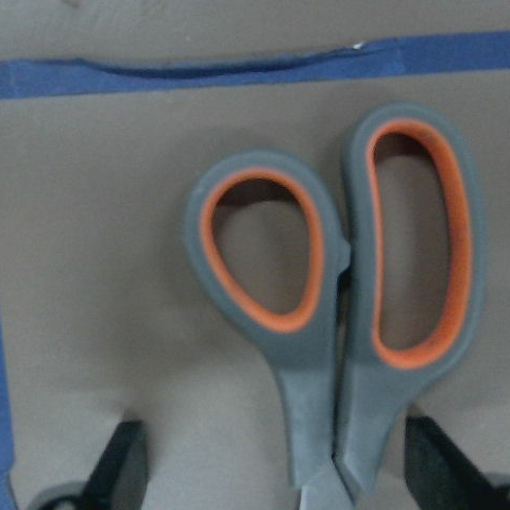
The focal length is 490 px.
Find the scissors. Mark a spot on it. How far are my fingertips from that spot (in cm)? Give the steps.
Where the fingertips would meet: at (272, 434), depth ~ 16.0 cm
Scissors: at (343, 403), depth ~ 13.4 cm
Forward = object depth - fingertip depth = 13.4 - 16.0 = -2.6 cm
Right of the fingertips ~ 1.7 cm
Down from the fingertips ~ -1.8 cm
Distance = sqrt(forward**2 + right**2 + down**2) = sqrt((-2.6)**2 + 1.7**2 + (-1.8)**2) = 3.6 cm
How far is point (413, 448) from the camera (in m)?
0.140
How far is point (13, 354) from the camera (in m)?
0.141
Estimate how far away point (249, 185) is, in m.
0.134
